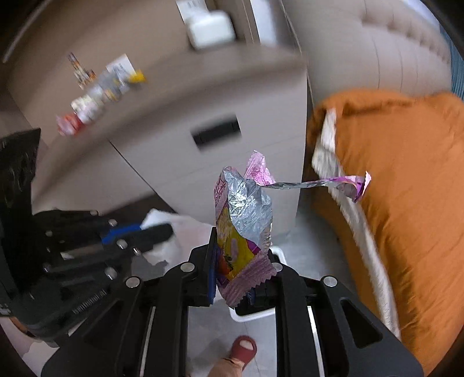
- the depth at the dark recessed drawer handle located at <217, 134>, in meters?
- 0.241 m from the camera.
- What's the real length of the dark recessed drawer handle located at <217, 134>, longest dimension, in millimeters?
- I make the dark recessed drawer handle located at <217, 134> about 67 mm.
